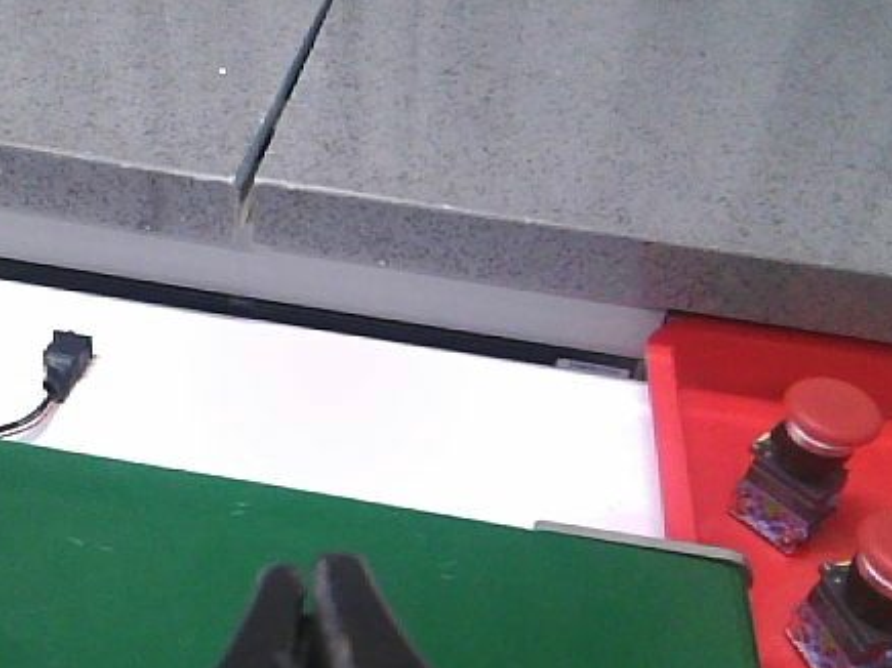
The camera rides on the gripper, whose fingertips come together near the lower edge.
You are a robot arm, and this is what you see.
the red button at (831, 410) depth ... 0.416 metres.
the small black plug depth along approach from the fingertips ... 0.383 metres.
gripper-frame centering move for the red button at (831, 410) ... 0.211 metres to the right, 0.092 metres down.
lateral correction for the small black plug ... Left.
